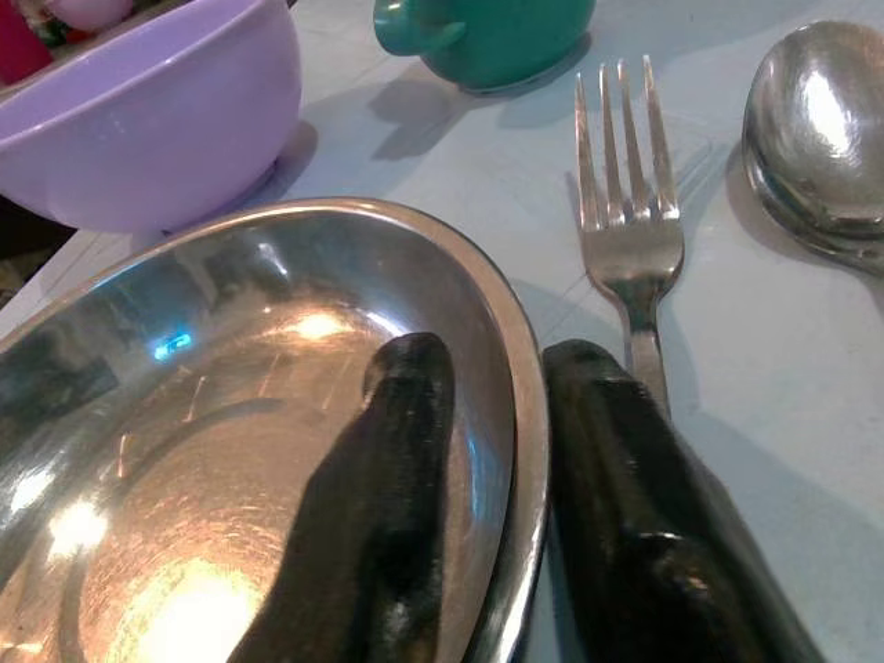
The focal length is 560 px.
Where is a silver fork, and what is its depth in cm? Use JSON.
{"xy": [630, 238], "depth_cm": 13.2}
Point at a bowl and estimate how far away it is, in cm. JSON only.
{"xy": [158, 127], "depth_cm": 18.0}
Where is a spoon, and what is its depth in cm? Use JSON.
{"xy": [815, 107], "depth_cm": 11.5}
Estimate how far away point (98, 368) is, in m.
0.168
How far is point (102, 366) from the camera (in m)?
0.169
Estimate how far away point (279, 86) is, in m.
0.219
